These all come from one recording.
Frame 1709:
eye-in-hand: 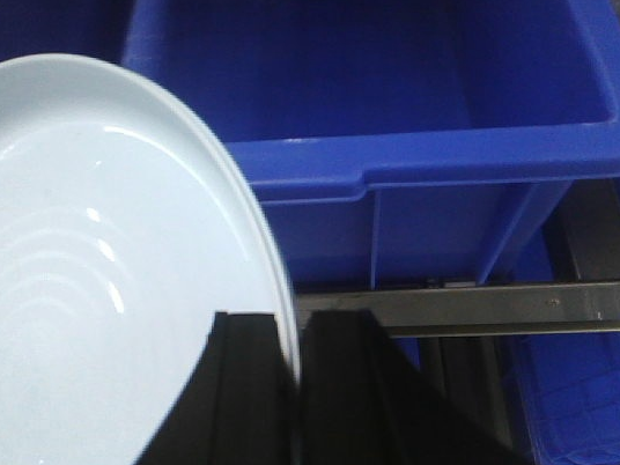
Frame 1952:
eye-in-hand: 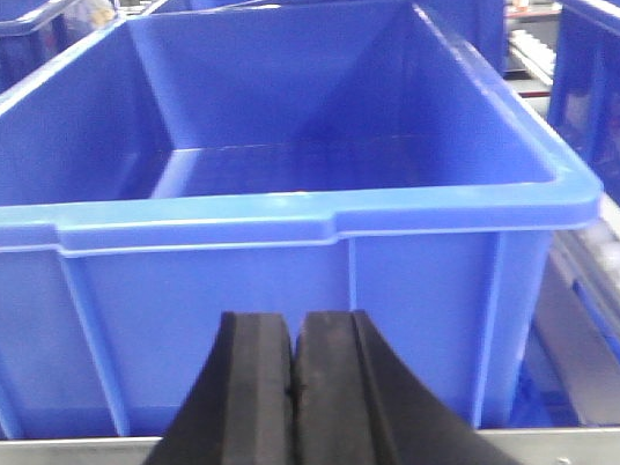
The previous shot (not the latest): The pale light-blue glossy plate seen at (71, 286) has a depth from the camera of 15.7 cm.
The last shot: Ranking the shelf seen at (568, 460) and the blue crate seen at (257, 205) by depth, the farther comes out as the shelf.
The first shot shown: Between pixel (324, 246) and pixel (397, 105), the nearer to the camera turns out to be pixel (324, 246).
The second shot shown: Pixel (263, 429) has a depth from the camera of 8.1 cm.
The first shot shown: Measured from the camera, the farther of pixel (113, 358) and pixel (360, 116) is pixel (360, 116).
